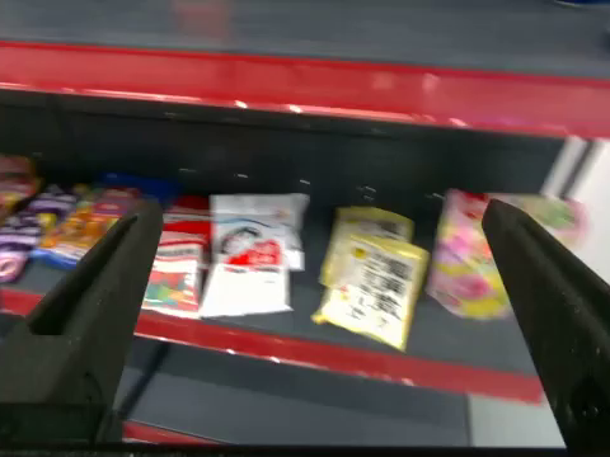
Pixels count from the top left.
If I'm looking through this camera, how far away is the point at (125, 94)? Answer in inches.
13.6 inches

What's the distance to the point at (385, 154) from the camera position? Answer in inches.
29.1 inches

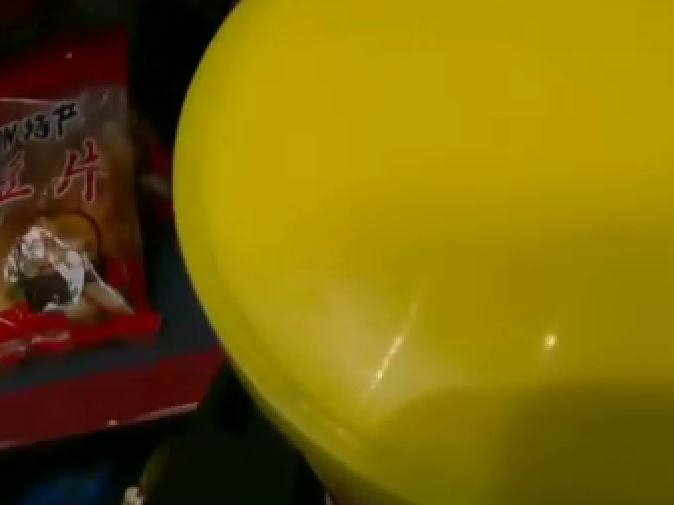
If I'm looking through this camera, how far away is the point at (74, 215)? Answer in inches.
19.3 inches

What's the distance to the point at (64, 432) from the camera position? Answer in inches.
18.0 inches

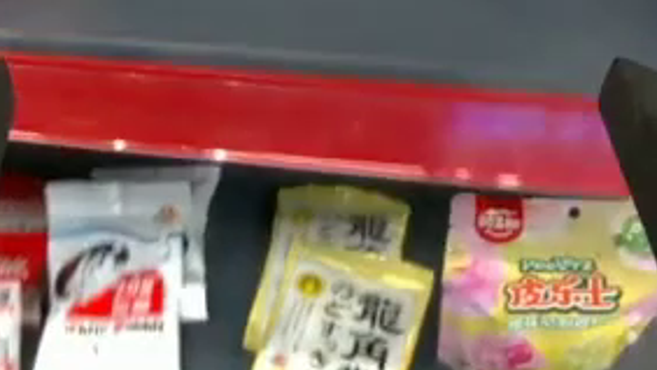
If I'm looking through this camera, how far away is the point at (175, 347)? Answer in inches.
26.7 inches

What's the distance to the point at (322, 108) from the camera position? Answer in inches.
12.2 inches

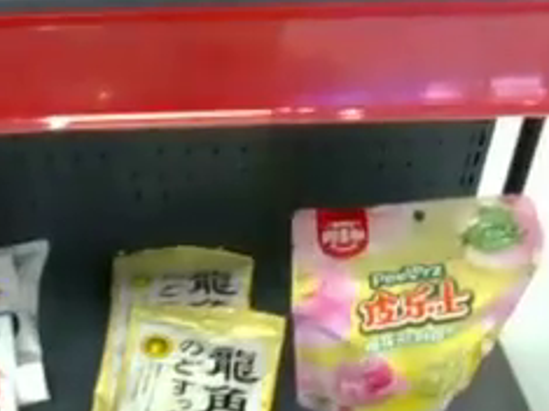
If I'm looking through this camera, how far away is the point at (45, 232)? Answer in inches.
28.9 inches

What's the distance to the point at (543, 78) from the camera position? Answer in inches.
11.0 inches

